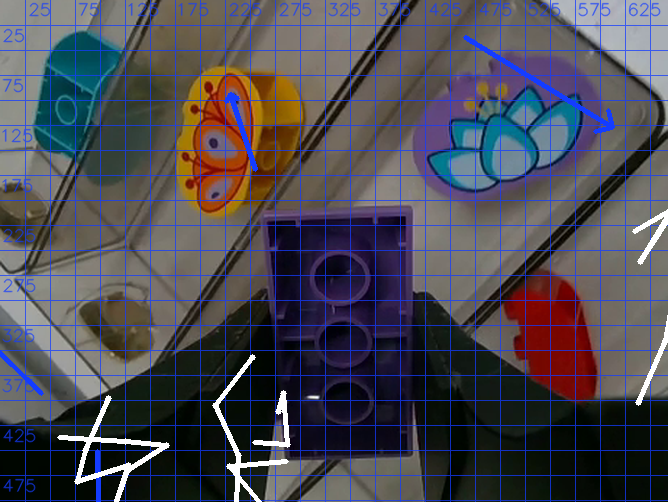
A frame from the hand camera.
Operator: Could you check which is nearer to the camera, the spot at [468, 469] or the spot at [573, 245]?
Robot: The spot at [468, 469].
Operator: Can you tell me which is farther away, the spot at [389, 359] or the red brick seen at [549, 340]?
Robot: The red brick seen at [549, 340].
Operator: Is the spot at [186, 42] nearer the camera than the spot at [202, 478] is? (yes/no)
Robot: No.
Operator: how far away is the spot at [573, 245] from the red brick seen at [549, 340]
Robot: About 42mm.
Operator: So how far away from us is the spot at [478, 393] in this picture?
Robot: About 79mm.
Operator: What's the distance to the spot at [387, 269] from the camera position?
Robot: About 128mm.
